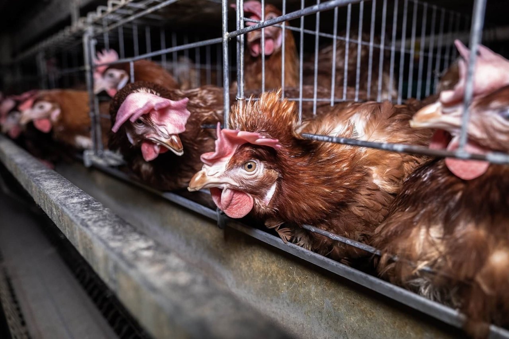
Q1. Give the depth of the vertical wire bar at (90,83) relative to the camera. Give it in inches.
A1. 27.2 inches.

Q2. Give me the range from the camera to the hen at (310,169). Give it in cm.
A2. 36.3 centimetres.

